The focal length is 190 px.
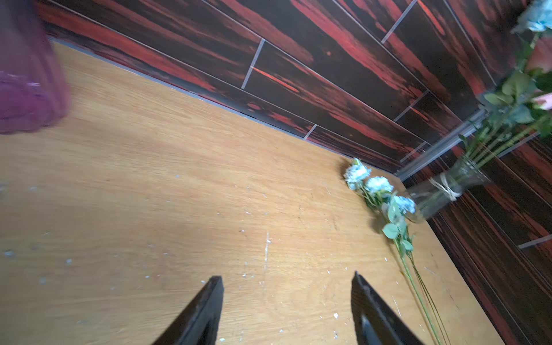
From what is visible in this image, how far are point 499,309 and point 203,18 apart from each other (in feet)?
3.201

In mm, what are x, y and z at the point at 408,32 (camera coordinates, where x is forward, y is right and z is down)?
(404, 263, -279)

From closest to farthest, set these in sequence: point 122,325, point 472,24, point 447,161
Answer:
1. point 122,325
2. point 472,24
3. point 447,161

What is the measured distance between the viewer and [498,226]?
56.9 cm

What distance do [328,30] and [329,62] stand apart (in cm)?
5.8

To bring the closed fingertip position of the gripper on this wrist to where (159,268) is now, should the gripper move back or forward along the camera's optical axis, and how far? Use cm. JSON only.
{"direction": "forward", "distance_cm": 11.1}

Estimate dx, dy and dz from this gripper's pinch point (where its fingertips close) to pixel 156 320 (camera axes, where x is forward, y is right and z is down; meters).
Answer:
(0.087, -0.120, 0.079)

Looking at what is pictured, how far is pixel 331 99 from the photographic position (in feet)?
1.618

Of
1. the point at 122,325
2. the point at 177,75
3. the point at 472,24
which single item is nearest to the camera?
the point at 122,325

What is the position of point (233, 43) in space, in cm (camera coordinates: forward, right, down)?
(35.7, -9.1, -22.8)

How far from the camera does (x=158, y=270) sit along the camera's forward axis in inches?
8.08

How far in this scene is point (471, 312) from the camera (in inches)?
19.29

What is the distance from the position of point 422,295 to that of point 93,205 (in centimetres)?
59.4

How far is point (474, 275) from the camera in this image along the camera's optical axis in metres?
0.592

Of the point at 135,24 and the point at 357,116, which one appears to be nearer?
the point at 135,24

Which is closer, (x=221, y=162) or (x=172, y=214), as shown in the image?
(x=172, y=214)

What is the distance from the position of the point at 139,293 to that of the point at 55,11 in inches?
15.41

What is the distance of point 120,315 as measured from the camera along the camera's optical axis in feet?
0.566

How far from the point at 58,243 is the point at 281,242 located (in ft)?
0.816

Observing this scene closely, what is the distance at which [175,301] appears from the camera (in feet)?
0.649

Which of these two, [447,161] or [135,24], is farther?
[447,161]

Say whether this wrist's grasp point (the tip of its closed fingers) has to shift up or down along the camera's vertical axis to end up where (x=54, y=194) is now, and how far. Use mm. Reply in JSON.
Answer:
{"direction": "up", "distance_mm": 32}

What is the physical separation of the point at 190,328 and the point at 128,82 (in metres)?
0.412

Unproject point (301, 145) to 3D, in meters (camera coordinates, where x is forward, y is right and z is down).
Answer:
(0.526, 0.052, -0.075)

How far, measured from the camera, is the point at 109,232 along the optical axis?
20.2cm

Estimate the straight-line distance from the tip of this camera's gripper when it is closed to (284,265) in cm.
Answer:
20.8

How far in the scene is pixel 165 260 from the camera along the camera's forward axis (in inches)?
8.41
